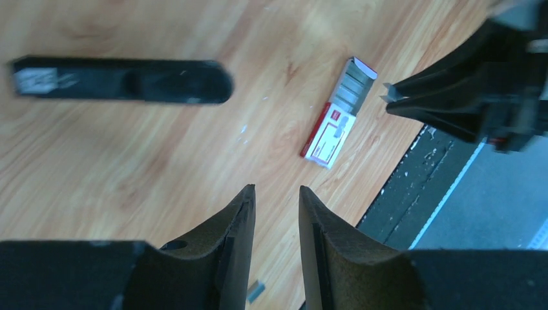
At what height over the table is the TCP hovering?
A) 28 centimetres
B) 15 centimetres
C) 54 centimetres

B)

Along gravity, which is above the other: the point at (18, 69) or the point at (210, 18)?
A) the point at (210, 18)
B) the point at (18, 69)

B)

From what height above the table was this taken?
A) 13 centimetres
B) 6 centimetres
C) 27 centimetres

C)

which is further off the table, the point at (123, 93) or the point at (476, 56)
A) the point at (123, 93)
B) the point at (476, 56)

B)

